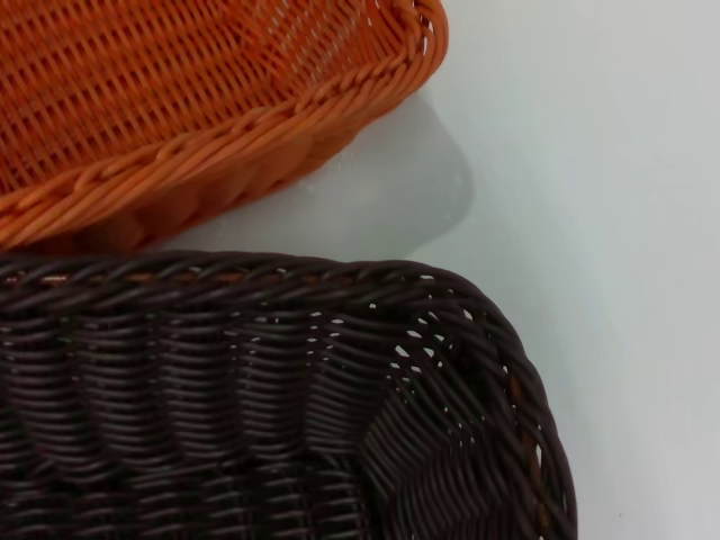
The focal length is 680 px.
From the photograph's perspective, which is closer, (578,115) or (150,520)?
(150,520)

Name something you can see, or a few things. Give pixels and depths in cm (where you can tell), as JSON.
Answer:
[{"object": "brown basket", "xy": [282, 394], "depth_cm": 23.5}, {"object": "orange basket", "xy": [204, 101]}]

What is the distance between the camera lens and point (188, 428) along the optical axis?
0.774ft

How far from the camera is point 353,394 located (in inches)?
9.36

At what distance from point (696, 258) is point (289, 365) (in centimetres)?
21.0

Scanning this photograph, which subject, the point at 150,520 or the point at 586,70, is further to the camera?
the point at 586,70

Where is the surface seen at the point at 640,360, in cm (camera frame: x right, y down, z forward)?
(11.8, 3.9, 29.7)

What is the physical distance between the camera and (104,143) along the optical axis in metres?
0.298

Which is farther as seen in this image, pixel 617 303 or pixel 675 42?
pixel 675 42

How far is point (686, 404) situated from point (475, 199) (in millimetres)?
127

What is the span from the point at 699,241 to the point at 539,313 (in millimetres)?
94

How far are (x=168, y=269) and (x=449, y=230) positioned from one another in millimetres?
155

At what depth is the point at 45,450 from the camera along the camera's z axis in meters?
0.233

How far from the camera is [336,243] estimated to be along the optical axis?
30.2 cm

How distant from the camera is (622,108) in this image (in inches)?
14.13

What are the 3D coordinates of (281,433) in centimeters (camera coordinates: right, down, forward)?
(-3.1, 5.9, 24.9)

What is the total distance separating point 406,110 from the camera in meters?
0.339

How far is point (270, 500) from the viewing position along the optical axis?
248mm
